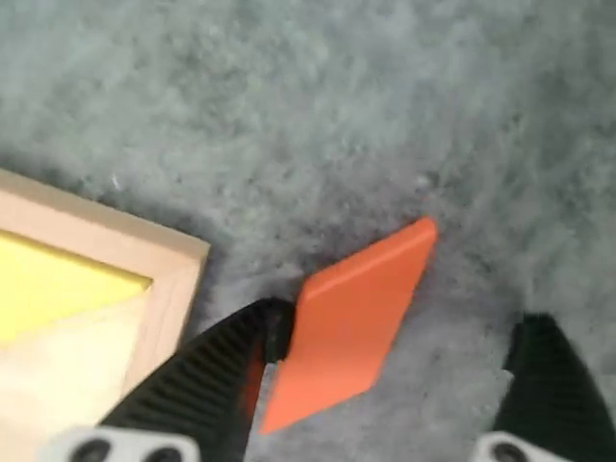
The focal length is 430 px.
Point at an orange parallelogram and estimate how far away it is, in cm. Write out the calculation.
Pixel: (353, 303)
Endpoints: (298, 304), (390, 345)
Apparent size = sqrt((390 - 298)**2 + (345 - 304)**2) = 101 px
Actual size ~ 2.7 cm
Distance = focal length * actual size / apparent size = 430 * 2.7 / 101 = 11.5 cm
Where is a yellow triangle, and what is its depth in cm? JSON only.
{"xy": [50, 284], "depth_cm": 10.2}
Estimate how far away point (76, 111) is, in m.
0.095
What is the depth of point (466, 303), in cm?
11.5
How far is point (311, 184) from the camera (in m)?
0.102
